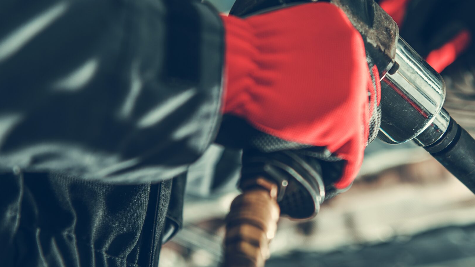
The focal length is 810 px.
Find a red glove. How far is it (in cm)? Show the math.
Position in the image: (304, 81)
Edge pixels: (233, 16), (366, 145)
Size in the image = √((366 − 233)² + (145 − 16)²) = 185 px
Actual size ≈ 11.7 cm
Depth = focal length × actual size / size in the image = 810 × 11.7 / 185 = 51.2 cm
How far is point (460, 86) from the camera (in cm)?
97.4
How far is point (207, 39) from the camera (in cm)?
48.1
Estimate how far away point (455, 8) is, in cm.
96.8
